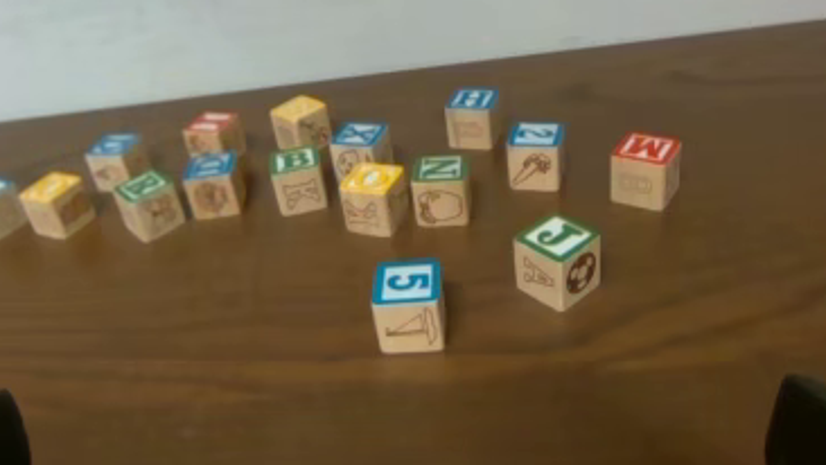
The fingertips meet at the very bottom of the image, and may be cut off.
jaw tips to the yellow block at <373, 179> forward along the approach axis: 0.306m
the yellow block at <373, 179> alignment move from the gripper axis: 0.008m left, 0.097m down
